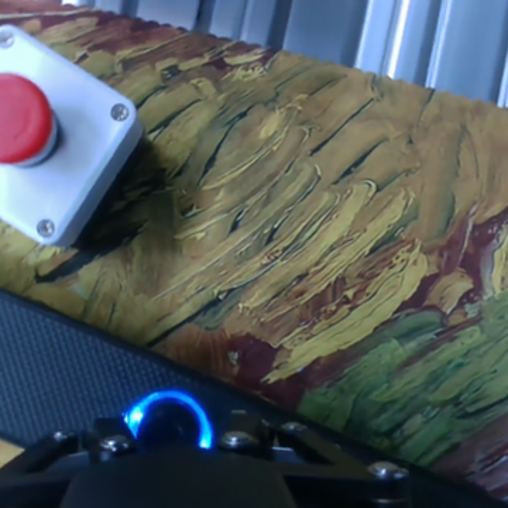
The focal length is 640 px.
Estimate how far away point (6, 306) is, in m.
0.28
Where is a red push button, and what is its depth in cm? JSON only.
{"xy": [6, 112], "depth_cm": 23.9}
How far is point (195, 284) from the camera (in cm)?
32.9
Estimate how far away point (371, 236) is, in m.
0.33
